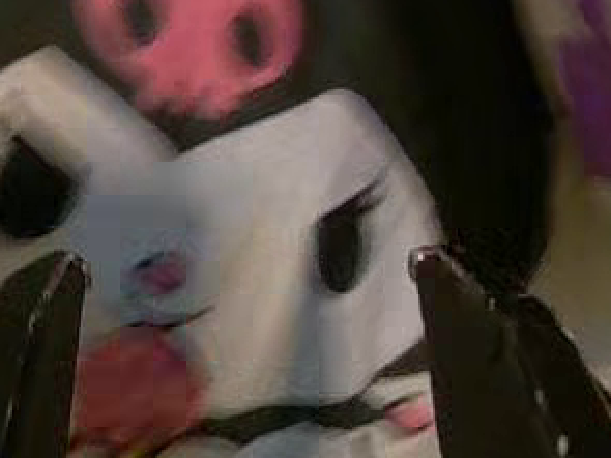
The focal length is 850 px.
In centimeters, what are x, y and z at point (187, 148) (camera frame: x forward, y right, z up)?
(13.2, -1.8, 1.3)

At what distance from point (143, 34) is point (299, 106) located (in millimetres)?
28

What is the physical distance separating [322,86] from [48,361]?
0.236ft

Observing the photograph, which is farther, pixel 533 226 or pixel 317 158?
pixel 533 226

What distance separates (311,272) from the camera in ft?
0.47

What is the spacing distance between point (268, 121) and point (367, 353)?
0.153ft

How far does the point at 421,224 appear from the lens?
155mm

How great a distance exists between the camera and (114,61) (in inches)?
4.97

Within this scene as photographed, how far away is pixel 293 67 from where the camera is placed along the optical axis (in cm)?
13.9

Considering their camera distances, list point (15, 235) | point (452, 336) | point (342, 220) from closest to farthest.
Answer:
point (452, 336)
point (15, 235)
point (342, 220)

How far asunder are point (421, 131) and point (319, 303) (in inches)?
1.37

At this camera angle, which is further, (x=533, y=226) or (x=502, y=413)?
(x=533, y=226)

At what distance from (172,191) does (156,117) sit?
12 millimetres

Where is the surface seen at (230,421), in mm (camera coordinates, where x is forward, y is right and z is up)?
(148, -13, -33)

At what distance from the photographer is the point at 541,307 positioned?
96 mm

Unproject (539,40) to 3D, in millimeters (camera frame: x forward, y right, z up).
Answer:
(157, 41, 34)

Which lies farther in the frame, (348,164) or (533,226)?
(533,226)

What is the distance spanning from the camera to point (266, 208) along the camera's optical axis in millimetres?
138

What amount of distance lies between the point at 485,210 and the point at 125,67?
0.07 meters

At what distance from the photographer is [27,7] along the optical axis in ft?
0.40

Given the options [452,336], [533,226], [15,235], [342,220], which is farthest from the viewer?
[533,226]

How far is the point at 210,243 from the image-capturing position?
13.5cm

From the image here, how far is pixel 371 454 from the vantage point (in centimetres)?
17.0
